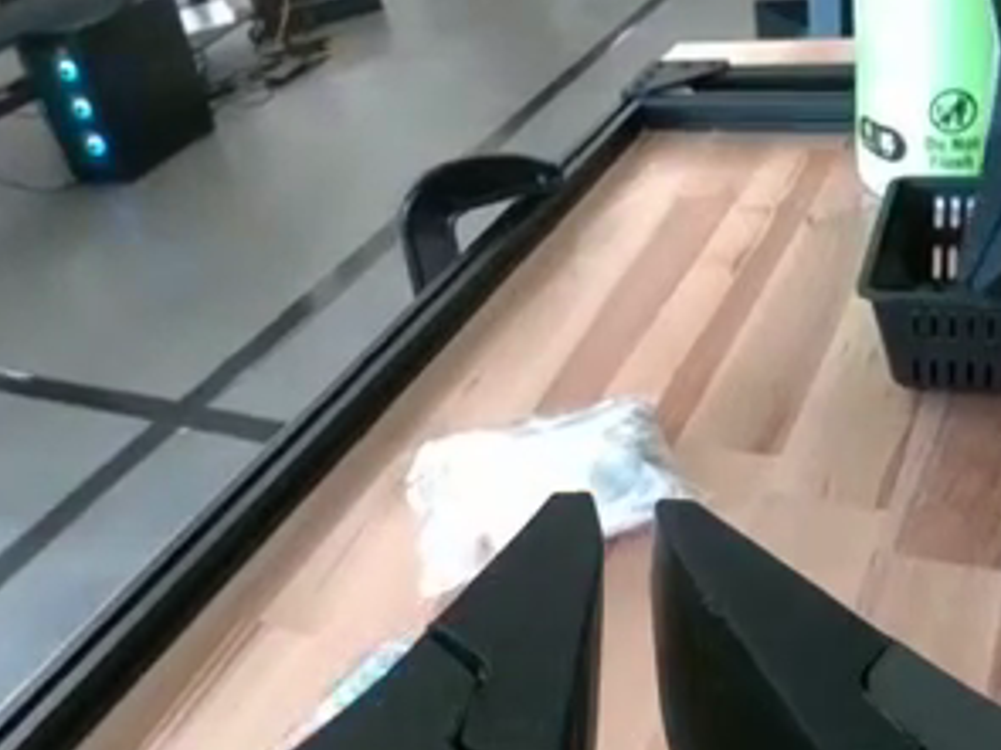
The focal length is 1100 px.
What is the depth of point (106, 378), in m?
2.45
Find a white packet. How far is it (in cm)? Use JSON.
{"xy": [490, 473], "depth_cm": 44.3}
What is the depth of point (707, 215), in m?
0.63
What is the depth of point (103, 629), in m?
0.39
